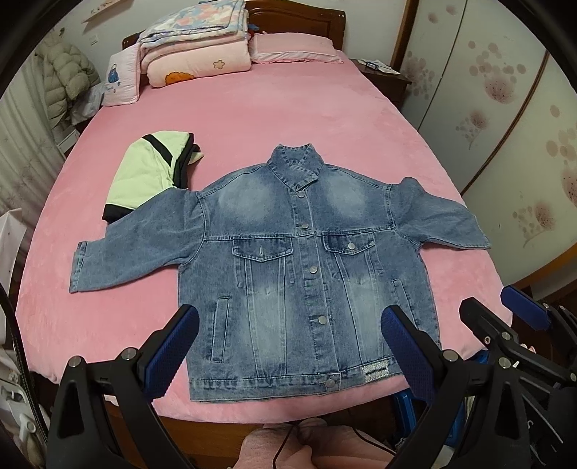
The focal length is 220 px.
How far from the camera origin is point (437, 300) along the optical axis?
17.52 inches

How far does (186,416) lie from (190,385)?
7.9 cm

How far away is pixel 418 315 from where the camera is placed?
0.417m

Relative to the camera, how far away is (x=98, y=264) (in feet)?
1.411

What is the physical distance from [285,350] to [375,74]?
6.021ft

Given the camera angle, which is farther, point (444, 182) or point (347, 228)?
point (444, 182)

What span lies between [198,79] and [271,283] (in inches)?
48.75

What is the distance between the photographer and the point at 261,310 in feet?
1.395

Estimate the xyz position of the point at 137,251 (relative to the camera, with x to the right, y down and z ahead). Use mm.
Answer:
(-371, 38, 461)

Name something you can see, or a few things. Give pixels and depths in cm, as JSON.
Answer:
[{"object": "denim jacket", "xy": [306, 266], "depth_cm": 48.3}]

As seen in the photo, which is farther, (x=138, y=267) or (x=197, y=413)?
(x=138, y=267)

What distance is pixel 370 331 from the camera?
0.405m

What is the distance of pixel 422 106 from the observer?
4.545 ft

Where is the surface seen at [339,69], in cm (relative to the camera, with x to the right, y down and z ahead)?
(32.8, -106.7, 113.1)

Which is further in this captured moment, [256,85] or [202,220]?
[256,85]

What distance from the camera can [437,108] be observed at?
1.224 metres

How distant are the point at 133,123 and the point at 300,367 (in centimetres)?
116.6

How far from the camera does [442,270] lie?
488 mm
